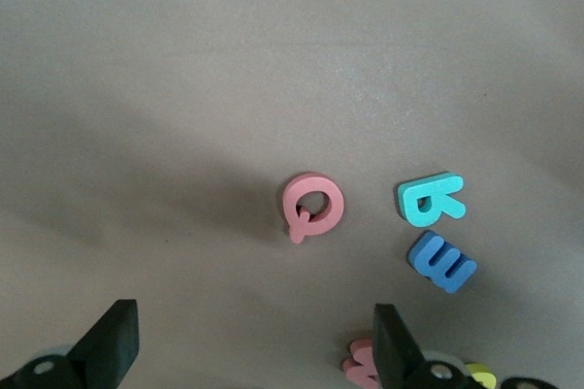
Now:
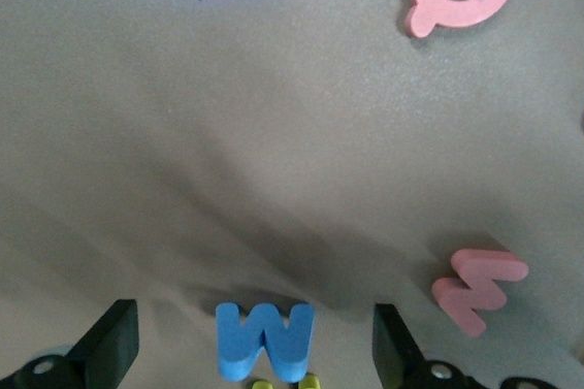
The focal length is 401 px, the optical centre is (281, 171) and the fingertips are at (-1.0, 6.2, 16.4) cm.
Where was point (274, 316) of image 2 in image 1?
out of view
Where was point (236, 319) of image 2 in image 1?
out of view
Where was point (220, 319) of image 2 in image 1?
out of view
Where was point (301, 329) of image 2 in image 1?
out of view
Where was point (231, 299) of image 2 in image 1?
out of view
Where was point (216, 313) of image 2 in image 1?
out of view
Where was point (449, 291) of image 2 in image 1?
[352, 367]
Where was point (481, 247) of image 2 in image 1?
[367, 337]
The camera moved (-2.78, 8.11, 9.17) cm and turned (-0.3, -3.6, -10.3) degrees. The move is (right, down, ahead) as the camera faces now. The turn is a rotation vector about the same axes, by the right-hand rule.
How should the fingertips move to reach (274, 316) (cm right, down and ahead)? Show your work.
Same point in image 1: out of view, so can't triangulate
Estimated depth ≈ 15.3 cm
Right of the camera = (x − centre x) × depth ÷ focal length = (274 − 281) × 15.3 ÷ 401 = -0.3 cm
Down from the camera = (y − centre y) × depth ÷ focal length = (316 − 171) × 15.3 ÷ 401 = 5.5 cm
Offset = (right, down, depth) − fingertips = (-0.3, 5.5, 15.3) − (-1.0, 6.2, 16.4) = (0.7, -0.7, -1.1) cm
Is that point where the fingertips would close? yes
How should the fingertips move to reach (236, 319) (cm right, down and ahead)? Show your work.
Same point in image 1: out of view, so can't triangulate
Estimated depth ≈ 15.0 cm
Right of the camera = (x − centre x) × depth ÷ focal length = (236 − 281) × 15.0 ÷ 401 = -1.7 cm
Down from the camera = (y − centre y) × depth ÷ focal length = (319 − 171) × 15.0 ÷ 401 = 5.5 cm
Offset = (right, down, depth) − fingertips = (-1.7, 5.5, 15.0) − (-1.0, 6.2, 16.4) = (-0.7, -0.7, -1.4) cm
Is that point where the fingertips would close? yes
